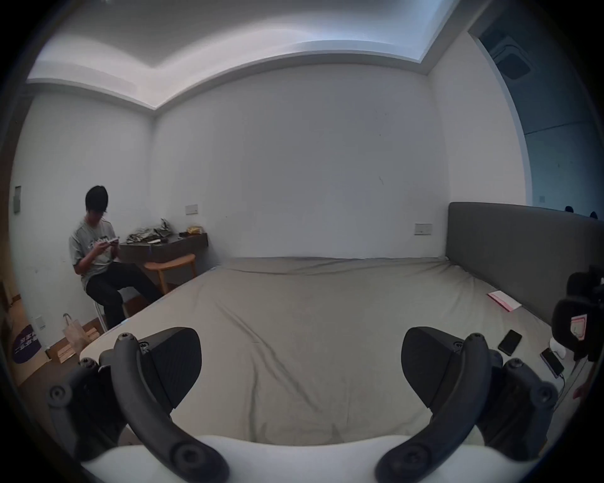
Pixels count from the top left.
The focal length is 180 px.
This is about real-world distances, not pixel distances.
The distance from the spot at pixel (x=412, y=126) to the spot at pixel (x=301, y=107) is 0.98 meters.
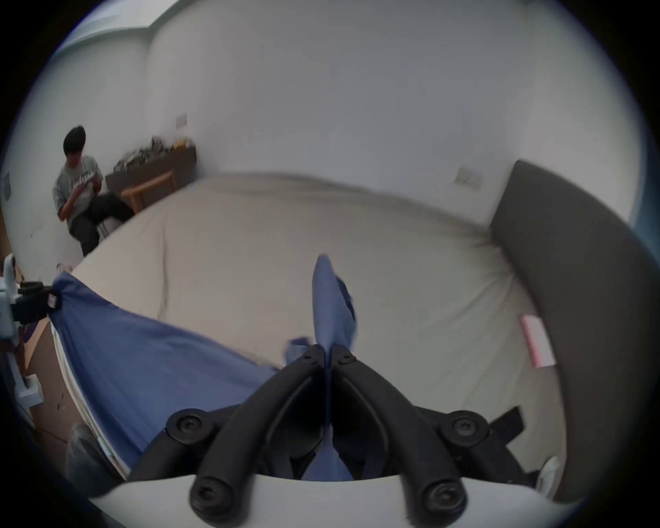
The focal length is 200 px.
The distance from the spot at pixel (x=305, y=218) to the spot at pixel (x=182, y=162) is 1.29 meters.
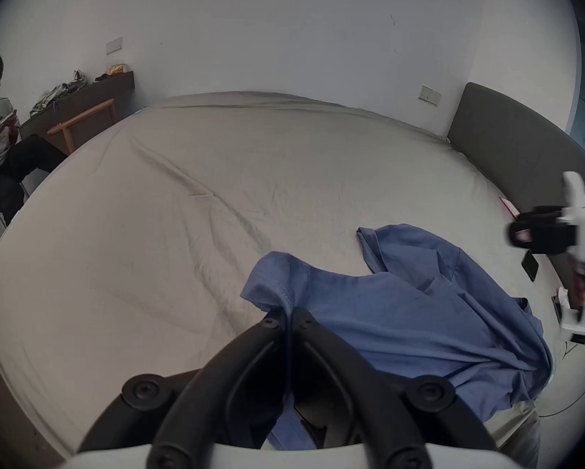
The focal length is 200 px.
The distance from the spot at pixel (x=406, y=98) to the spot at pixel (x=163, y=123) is 1.36 meters.
